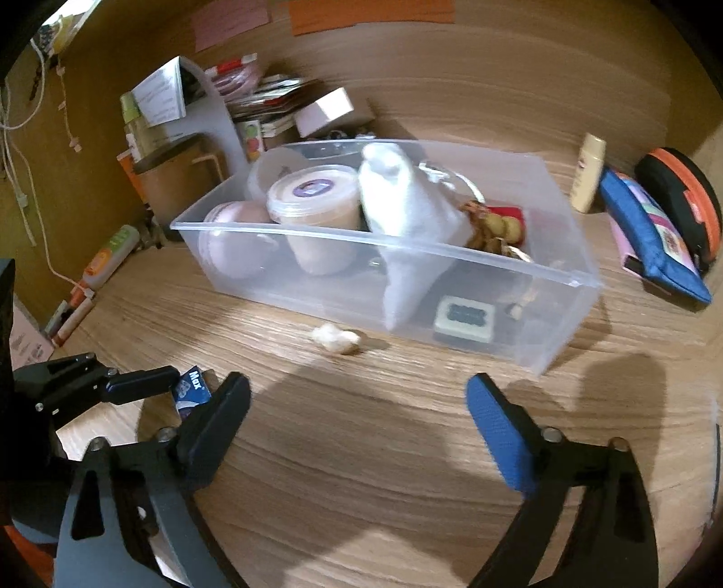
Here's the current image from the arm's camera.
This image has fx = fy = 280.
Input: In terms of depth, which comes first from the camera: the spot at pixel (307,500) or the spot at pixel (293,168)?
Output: the spot at pixel (307,500)
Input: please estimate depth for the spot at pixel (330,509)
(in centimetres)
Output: ~10.6 cm
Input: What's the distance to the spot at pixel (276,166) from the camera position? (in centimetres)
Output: ~21.3 cm
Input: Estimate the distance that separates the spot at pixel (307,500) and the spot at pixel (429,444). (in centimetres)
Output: ~6.7 cm
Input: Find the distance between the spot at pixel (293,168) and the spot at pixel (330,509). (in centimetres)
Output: ~24.9 cm
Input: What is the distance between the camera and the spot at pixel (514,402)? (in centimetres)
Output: ~13.1 cm
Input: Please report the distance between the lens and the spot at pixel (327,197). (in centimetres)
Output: ~17.1 cm
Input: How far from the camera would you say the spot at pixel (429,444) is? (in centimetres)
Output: ~12.5 cm
